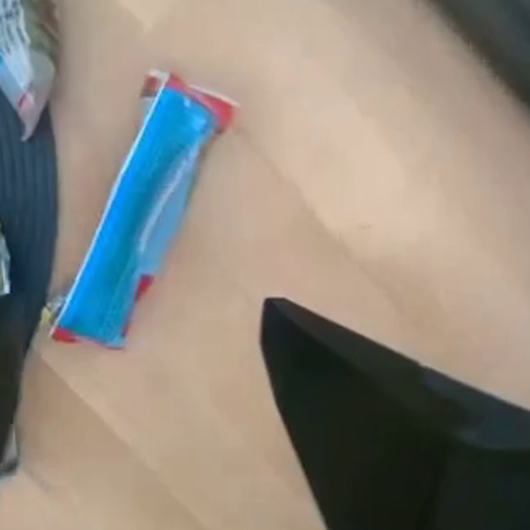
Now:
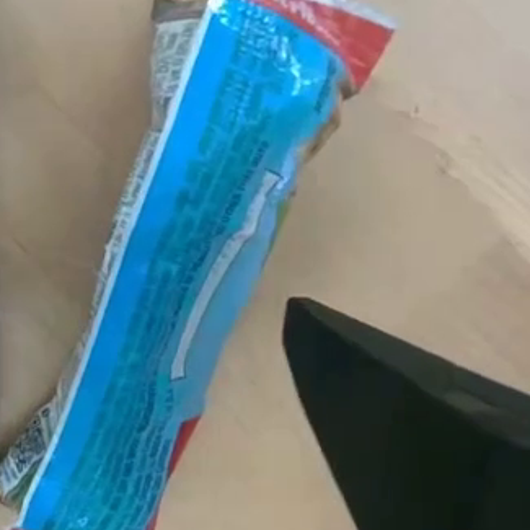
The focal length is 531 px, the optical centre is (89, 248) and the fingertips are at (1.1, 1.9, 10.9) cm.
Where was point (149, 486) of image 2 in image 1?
[123, 303]
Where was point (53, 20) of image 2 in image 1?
[100, 94]
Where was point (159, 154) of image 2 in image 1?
[135, 145]
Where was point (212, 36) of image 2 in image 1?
[160, 102]
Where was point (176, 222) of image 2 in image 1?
[141, 173]
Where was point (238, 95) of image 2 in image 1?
[169, 125]
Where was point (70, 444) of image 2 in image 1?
[88, 272]
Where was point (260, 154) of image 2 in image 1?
[178, 149]
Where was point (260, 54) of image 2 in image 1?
[178, 110]
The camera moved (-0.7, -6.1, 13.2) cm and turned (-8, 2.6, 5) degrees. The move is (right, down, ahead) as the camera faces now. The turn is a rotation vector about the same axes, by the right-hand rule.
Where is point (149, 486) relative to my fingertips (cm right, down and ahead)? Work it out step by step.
Match in image 1: (123, 303)
Lens distortion: small
With the camera's turn undone = (123, 303) rotated by (8, -2.6, -5) degrees = (100, 227)
Disparity in y = 227 - 486 = -259 px
Pixels from centre = 227 - 248 = -21 px
Depth = (focal length * move down - pixels from centre * move ahead) / disparity = (531 * (-6.1) - (-21) * 13.2) / (-259) = (-3239.1 - (-277.2)) / (-259) = -2961.9 / (-259) = 11.4 cm
Right of the camera = (x - centre x) * depth / focal length = (149 - 89) * 11.4 / 531 = 1.3 cm
Down from the camera = (y - centre y) * depth / focal length = (486 - 248) * 11.4 / 531 = 5.1 cm
From the fingertips = (right, down, depth) - fingertips = (1.3, 5.1, 11.4) - (1.1, 1.9, 10.9) = (0.2, 3.2, 0.5) cm
Would closing now pinch that exact spot? no
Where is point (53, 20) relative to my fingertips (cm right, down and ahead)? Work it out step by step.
Match in image 1: (100, 94)
Lens distortion: small, but there's too little parallax to triangulate reliably
Depth ≈ 11.3 cm
Right of the camera = (x - centre x) * depth / focal length = (53 - 89) * 11.3 / 531 = -0.8 cm
Down from the camera = (y - centre y) * depth / focal length = (20 - 248) * 11.3 / 531 = -4.9 cm
From the fingertips = (right, down, depth) - fingertips = (-0.8, -4.9, 11.3) - (1.1, 1.9, 10.9) = (-1.9, -6.8, 0.4) cm
Would closing now pinch that exact spot? no
